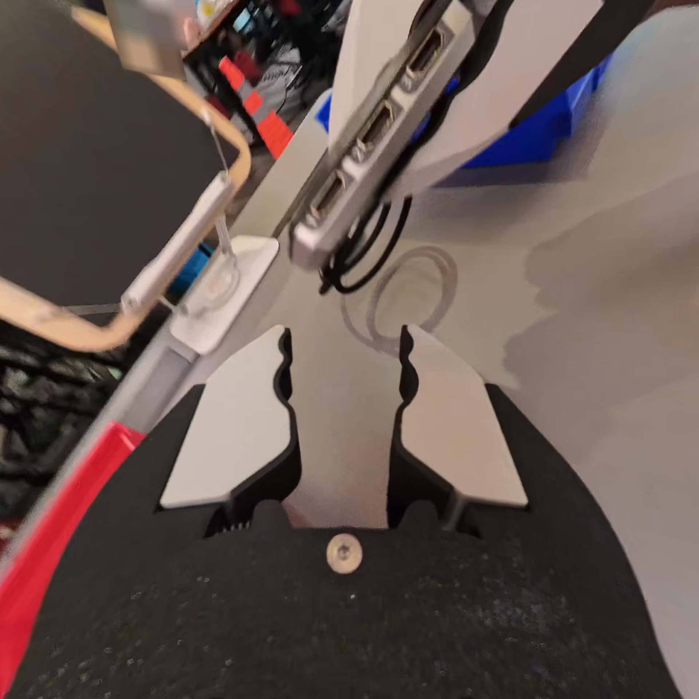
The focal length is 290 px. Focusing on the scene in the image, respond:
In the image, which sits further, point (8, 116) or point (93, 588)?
point (8, 116)

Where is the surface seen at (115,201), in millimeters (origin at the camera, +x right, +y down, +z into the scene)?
(-267, -169, 335)

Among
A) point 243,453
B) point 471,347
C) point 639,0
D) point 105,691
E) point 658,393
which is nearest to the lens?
point 105,691

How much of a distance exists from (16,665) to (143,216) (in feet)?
1.446

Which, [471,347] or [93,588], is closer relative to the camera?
[93,588]

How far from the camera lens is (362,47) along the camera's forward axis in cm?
10.5

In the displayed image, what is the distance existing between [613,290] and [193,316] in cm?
56.0

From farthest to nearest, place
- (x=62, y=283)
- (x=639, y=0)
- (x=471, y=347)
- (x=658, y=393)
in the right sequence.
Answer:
1. (x=62, y=283)
2. (x=471, y=347)
3. (x=658, y=393)
4. (x=639, y=0)

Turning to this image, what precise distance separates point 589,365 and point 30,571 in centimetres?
52.2

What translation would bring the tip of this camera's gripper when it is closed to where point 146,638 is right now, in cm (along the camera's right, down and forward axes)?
(-2.7, 4.9, -10.3)

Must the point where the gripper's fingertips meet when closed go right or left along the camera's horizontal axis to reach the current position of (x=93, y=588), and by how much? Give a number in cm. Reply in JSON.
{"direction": "left", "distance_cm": 4.1}

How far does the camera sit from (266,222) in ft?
1.811

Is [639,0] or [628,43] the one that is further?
[628,43]

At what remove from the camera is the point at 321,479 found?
274mm

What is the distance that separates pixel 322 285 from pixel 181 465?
13.25 inches

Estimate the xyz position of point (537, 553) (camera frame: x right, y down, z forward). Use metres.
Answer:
(0.034, 0.036, 0.052)

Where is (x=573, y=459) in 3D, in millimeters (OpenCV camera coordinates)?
(149, 73, 194)

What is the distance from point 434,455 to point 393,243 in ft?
1.004

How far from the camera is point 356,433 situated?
0.277 meters

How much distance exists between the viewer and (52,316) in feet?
1.042

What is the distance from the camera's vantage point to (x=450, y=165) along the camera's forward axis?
0.404 ft

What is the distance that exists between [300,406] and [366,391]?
0.079 m

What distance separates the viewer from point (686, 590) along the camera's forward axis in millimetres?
151

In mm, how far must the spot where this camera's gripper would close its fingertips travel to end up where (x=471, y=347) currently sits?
161

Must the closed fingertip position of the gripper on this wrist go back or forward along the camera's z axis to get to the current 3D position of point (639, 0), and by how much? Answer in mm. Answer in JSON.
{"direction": "back", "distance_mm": 45}

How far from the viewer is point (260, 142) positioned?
8.836 feet

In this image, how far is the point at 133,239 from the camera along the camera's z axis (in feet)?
1.118
